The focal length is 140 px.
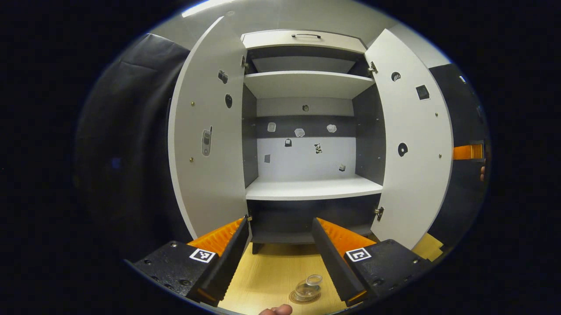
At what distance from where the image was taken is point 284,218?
1.846 ft

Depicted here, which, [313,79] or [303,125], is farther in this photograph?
[303,125]

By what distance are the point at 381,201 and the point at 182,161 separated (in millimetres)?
542

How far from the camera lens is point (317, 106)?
0.619 meters

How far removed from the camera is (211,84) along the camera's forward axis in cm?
21.1

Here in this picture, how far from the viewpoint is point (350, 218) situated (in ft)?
1.625

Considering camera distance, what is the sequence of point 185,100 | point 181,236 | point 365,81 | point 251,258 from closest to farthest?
1. point 185,100
2. point 365,81
3. point 251,258
4. point 181,236

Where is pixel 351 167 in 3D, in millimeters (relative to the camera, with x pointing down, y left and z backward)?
(48, -364, -644)

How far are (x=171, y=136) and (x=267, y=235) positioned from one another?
46.8cm

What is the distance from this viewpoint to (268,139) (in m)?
0.650

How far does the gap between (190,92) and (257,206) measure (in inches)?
21.12

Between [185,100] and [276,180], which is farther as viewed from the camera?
[276,180]

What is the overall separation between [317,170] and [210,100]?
56.8cm

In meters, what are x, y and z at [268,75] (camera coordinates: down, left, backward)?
(-0.321, 0.037, -0.388)

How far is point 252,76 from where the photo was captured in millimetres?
392

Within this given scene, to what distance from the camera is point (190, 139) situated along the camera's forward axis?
175 mm

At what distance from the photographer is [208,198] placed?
8.53 inches

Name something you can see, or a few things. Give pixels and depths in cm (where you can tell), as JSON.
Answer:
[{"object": "pale wooden worktop", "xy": [267, 271]}, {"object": "cabinet", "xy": [307, 131], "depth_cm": 63.5}, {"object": "dark handle", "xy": [306, 35]}, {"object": "round coaster", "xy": [303, 299]}, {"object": "shelves", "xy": [313, 188], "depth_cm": 46.6}]
